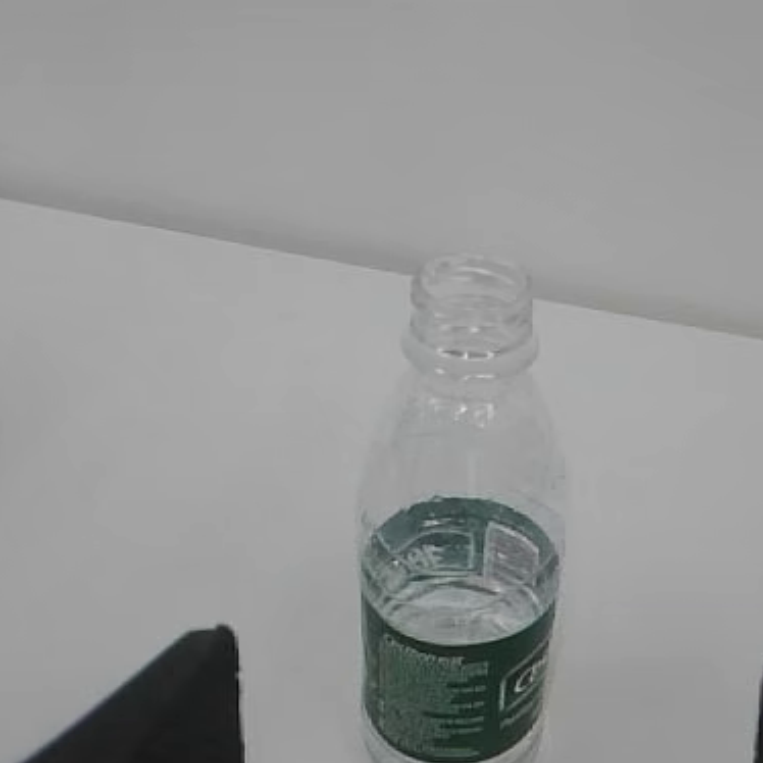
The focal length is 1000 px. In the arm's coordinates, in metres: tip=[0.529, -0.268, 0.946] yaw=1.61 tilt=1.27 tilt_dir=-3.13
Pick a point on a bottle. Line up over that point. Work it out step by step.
Bottle: at (462, 635)
Where the gripper would land: below the picture
Offset right in the picture ≈ 0.005 m
Offset up in the picture ≈ 0.096 m
Picture right, in the arm's axes = (cos(yaw), sin(yaw)) = (cos(1.61), sin(1.61)) = (-0.039, 0.999)
Picture up, in the arm's axes = (-sin(yaw), cos(yaw)) = (-0.999, -0.039)
Move = offset right * picture right + offset up * picture up = 0.005 * (-0.039, 0.999) + 0.096 * (-0.999, -0.039) = (-0.096, 0.001) m
Target = tip + move = (0.529, -0.268) + (-0.096, 0.001) = (0.433, -0.267) m
Distance to move = sqrt((-0.096)^2 + 0.001^2) = 0.096 m
Lined up already (within 0.02 m)? 0.096 >= 0.02, so no
